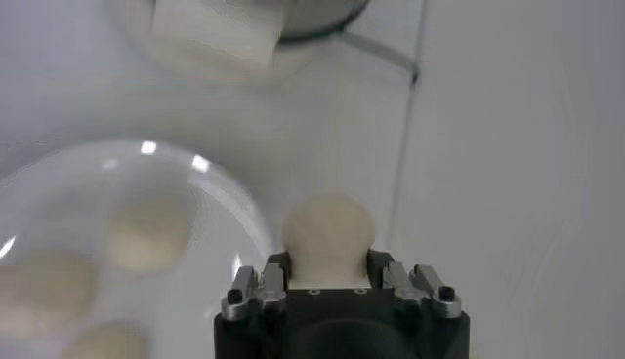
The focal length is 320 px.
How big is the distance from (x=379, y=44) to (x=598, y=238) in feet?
2.420

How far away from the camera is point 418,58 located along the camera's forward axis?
0.554 m

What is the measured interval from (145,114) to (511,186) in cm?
66.0

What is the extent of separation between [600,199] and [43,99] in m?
1.101

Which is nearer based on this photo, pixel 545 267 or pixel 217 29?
pixel 217 29

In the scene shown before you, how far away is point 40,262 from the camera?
317mm

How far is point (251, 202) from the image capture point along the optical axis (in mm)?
393

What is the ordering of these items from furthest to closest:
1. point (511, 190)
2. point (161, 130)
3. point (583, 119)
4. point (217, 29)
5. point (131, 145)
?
1. point (583, 119)
2. point (511, 190)
3. point (161, 130)
4. point (131, 145)
5. point (217, 29)

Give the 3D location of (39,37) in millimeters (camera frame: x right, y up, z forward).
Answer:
(-285, 153, 329)

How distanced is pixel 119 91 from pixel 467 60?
1.910 feet

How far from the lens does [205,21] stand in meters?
0.211

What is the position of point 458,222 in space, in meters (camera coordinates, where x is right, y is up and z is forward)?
(0.259, -0.067, 0.578)

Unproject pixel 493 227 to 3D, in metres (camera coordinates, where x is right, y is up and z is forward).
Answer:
(0.345, -0.082, 0.618)

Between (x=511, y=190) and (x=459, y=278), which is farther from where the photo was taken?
(x=511, y=190)

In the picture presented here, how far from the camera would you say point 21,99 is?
0.321m

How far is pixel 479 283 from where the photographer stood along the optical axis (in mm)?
594

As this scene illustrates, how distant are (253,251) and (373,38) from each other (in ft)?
1.240

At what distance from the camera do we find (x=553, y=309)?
2.261 feet

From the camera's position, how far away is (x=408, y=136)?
53.6 centimetres

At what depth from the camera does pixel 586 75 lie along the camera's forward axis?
0.795 meters

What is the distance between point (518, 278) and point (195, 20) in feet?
2.352

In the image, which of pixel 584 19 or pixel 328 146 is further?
pixel 584 19

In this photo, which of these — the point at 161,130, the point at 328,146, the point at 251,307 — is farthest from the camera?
the point at 328,146
